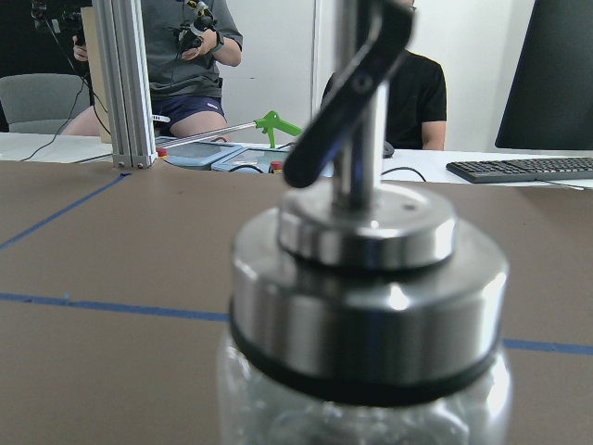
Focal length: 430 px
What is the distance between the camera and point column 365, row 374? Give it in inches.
3.6 inches
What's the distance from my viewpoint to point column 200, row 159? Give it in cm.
107.8 centimeters
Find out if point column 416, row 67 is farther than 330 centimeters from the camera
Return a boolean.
false
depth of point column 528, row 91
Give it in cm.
70.7 centimeters
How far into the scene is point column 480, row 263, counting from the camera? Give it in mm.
156 millimeters
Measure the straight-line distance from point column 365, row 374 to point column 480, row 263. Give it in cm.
8.5 centimeters
